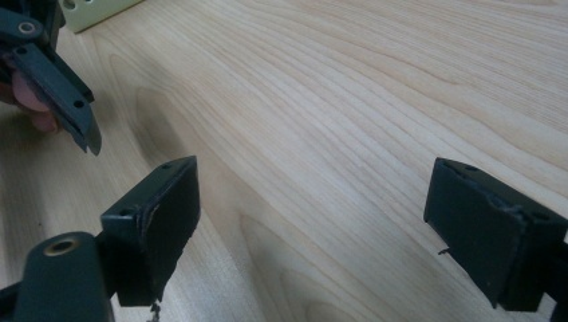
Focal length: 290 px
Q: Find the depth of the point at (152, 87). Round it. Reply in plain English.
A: From the lens, the point at (152, 87) is about 0.20 m away.
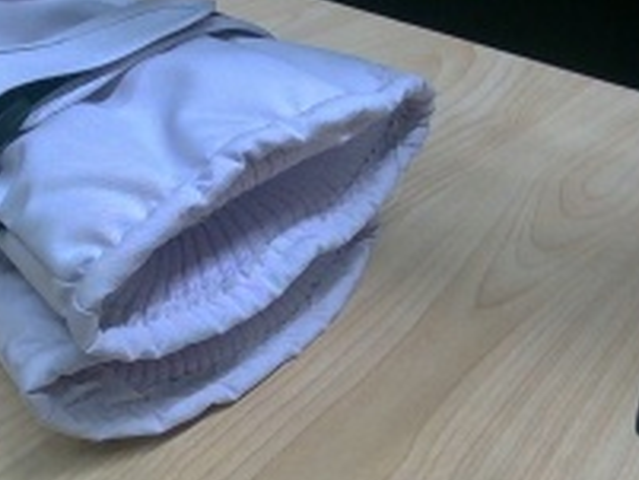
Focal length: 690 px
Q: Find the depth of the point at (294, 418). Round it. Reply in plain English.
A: From the lens, the point at (294, 418) is about 0.17 m away.
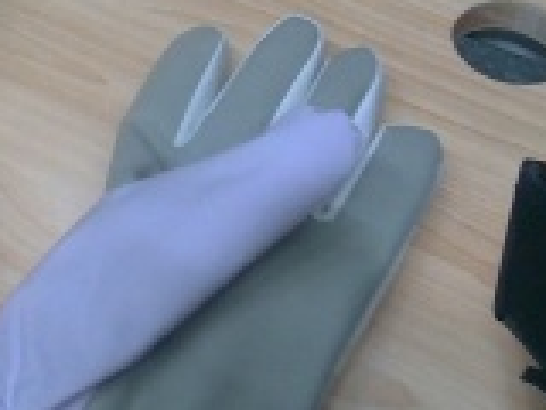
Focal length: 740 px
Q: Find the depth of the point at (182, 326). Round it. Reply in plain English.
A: From the lens, the point at (182, 326) is about 0.23 m away.
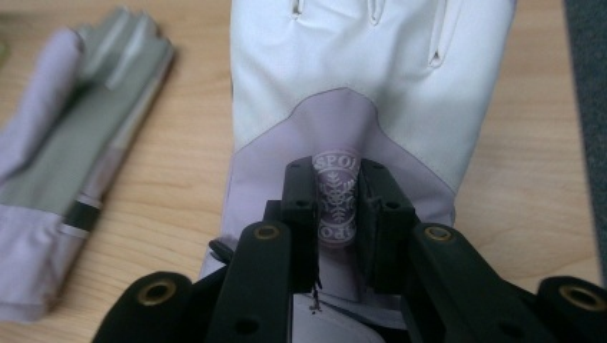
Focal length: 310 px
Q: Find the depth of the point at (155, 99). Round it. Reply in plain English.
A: From the lens, the point at (155, 99) is about 0.25 m away.
